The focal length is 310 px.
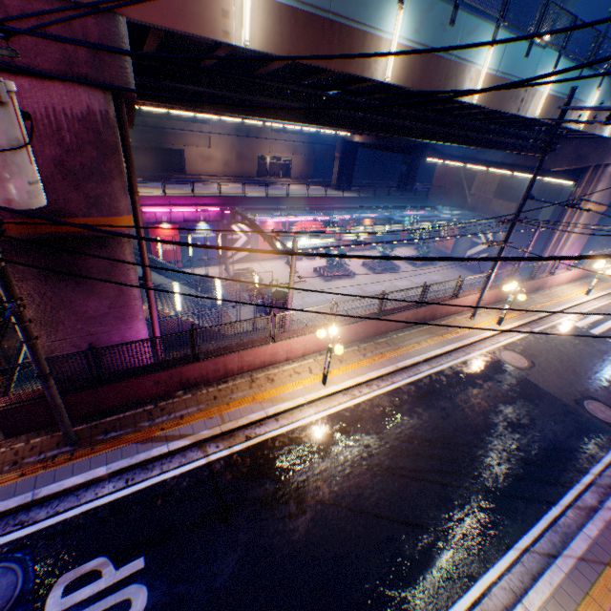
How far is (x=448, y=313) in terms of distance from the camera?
15.8 m

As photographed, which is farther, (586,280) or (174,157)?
(174,157)

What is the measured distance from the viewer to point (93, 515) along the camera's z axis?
22.0 feet

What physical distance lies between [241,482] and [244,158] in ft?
165

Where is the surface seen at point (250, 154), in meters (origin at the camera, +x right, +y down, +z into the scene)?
(-8.79, -24.22, 48.91)

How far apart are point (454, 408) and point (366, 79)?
39.9 feet

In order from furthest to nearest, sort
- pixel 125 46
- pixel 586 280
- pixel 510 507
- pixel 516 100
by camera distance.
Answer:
1. pixel 586 280
2. pixel 516 100
3. pixel 510 507
4. pixel 125 46

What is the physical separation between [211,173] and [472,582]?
52.0m

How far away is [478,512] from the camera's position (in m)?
7.67

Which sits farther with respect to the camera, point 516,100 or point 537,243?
point 537,243

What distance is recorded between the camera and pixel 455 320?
51.6ft

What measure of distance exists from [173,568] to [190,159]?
49.5 metres

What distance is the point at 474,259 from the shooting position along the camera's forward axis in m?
2.64

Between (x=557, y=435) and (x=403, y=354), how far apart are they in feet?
17.9

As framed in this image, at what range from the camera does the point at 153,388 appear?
9.13m

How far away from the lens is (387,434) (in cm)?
939

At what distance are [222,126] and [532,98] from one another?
1642 inches

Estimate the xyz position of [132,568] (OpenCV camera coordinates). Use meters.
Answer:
(-3.41, 5.17, 6.00)

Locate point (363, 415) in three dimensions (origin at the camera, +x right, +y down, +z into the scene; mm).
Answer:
(1877, 3584, 9930)

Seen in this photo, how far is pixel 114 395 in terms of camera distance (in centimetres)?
861

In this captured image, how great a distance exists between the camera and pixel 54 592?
559 cm

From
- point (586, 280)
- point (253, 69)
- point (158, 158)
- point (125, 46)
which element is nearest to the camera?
point (125, 46)

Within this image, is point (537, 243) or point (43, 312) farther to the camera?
point (537, 243)
